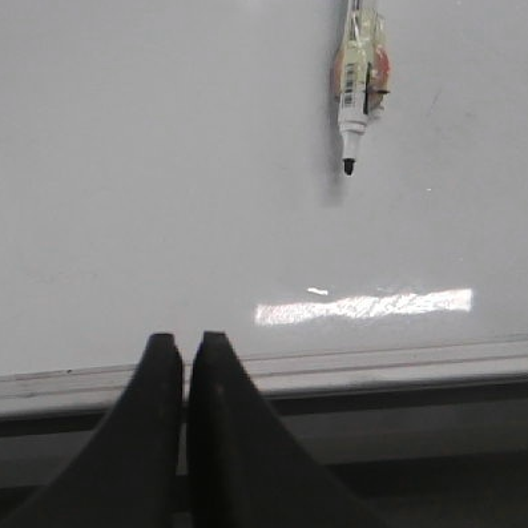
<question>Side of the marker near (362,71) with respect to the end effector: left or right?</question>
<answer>Right</answer>
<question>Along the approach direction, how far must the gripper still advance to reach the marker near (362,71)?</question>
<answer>24.0 cm</answer>
